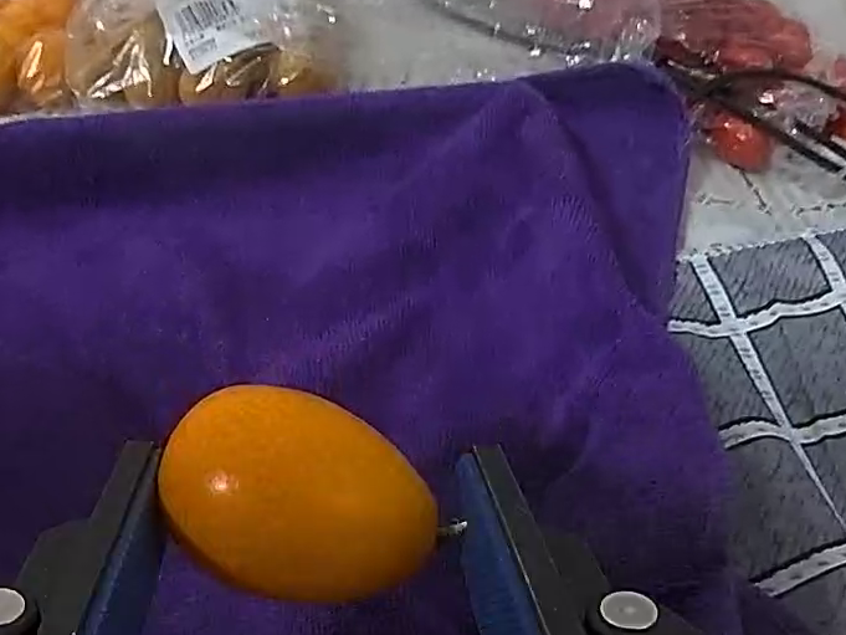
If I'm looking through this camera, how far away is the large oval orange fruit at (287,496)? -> 3.9 inches
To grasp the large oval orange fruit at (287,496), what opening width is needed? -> 1.6 inches
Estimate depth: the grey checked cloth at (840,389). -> 6.8 inches
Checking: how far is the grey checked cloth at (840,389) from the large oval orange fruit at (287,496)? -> 6.5 inches
